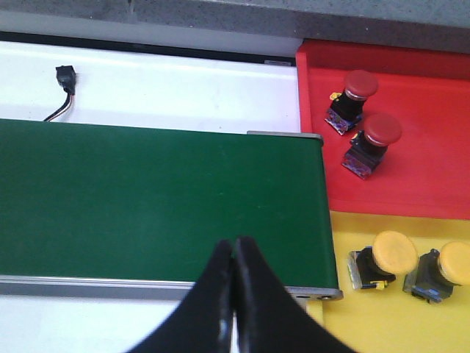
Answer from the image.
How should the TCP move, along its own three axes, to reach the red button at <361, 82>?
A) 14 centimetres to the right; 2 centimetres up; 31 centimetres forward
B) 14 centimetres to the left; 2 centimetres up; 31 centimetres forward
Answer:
A) 14 centimetres to the right; 2 centimetres up; 31 centimetres forward
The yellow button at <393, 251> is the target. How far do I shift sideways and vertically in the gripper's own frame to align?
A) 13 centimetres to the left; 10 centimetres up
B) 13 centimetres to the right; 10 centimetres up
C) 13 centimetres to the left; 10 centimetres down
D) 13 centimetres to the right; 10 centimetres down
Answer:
D) 13 centimetres to the right; 10 centimetres down
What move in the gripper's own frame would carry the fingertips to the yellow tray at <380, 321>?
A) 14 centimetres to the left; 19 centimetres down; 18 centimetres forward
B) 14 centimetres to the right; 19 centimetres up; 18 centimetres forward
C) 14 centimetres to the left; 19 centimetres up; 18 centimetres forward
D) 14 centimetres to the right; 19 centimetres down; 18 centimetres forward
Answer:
D) 14 centimetres to the right; 19 centimetres down; 18 centimetres forward
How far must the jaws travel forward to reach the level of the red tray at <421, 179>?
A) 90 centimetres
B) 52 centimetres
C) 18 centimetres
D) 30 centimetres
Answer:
D) 30 centimetres
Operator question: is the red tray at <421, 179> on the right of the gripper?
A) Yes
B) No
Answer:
A) Yes
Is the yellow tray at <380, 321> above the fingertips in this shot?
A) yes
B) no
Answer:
B) no
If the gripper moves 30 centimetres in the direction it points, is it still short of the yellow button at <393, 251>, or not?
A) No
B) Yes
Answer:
A) No
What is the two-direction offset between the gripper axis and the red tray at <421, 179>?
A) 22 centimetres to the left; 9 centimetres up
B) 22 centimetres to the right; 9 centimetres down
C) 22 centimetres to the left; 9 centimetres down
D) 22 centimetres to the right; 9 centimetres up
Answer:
B) 22 centimetres to the right; 9 centimetres down
